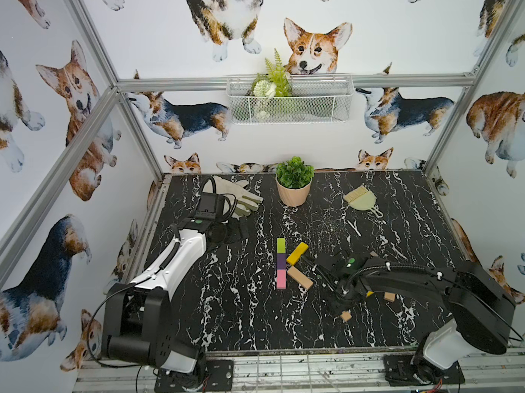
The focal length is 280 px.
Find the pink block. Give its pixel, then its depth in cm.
(281, 274), 93.3 cm
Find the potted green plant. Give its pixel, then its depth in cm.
(294, 177), 103.6 cm
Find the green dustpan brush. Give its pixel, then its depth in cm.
(363, 199), 114.5 cm
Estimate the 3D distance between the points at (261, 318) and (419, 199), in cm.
77.4
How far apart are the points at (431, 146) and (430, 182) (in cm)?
17.2
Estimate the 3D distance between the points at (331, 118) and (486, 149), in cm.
52.9
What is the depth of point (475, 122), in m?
0.982
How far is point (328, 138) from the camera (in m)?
1.149
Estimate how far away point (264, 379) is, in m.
0.752
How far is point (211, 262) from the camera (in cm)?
97.4
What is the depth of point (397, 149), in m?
1.204
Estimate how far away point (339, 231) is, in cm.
105.2
